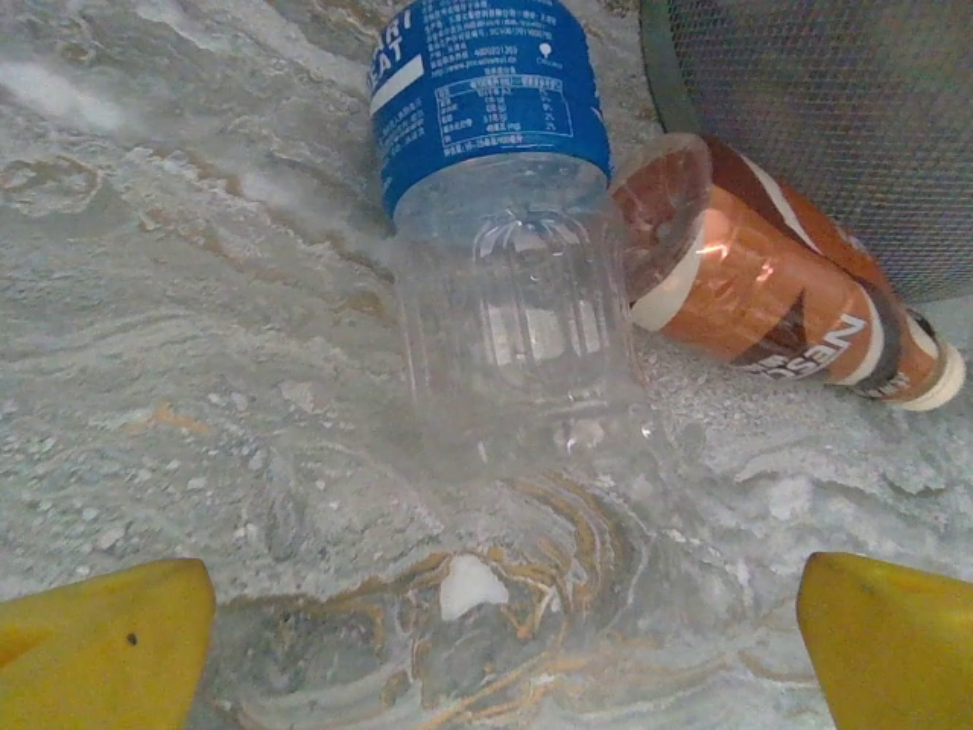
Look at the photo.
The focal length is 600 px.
Side to side, the width of the small white scrap near (472, 586) is about 17 mm.
As the crow flies, the blue-labelled bottle near (491, 137) to the white cap near (934, 402) is 212 mm.
Along the camera's viewing axis, the small white scrap near (472, 586) is 178 mm out.
